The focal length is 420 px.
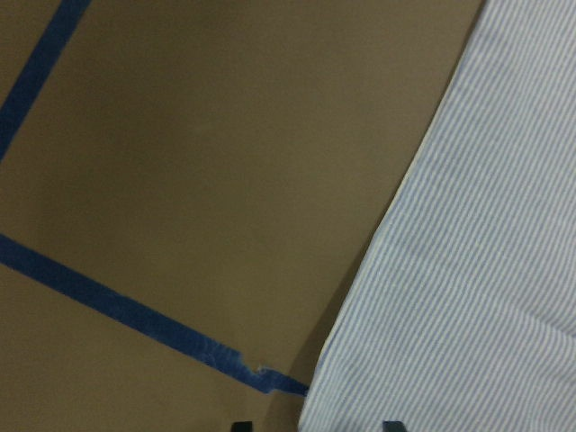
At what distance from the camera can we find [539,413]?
167mm

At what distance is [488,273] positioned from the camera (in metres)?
0.169

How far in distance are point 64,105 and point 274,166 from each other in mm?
84

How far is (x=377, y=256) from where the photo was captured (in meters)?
0.166

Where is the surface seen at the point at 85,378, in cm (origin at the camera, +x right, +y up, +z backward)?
(-7.8, -6.1, -15.9)

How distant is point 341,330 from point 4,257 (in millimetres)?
132

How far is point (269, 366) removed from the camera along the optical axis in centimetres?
16.3

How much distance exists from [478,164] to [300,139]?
73 mm

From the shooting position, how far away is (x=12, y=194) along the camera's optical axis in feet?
0.523

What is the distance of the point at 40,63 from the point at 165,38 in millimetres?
49

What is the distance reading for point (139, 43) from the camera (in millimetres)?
163

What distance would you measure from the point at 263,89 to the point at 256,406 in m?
0.124

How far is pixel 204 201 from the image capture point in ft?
0.536

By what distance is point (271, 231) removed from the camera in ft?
0.540

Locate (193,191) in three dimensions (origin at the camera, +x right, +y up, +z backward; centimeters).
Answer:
(-3.7, 1.1, -16.3)

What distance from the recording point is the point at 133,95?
0.534 ft

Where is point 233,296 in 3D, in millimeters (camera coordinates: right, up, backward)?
(-21, -30, -163)

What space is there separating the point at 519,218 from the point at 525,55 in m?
0.067
